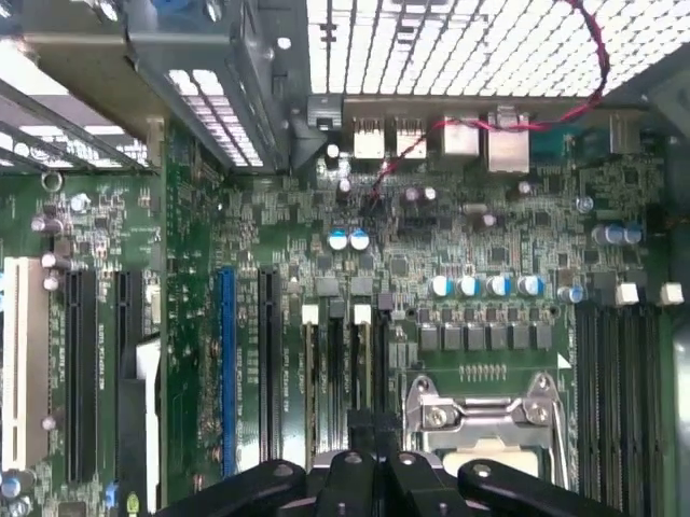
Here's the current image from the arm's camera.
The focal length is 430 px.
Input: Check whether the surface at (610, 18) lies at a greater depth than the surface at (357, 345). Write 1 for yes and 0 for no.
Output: 0
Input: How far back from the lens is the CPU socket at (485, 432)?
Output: The CPU socket at (485, 432) sits about 0.187 metres away.
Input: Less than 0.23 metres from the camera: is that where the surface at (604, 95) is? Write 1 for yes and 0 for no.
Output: 1
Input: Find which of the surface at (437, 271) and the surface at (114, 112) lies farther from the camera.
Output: The farther one is the surface at (437, 271).
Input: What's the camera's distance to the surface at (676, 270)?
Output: Its depth is about 0.195 metres.
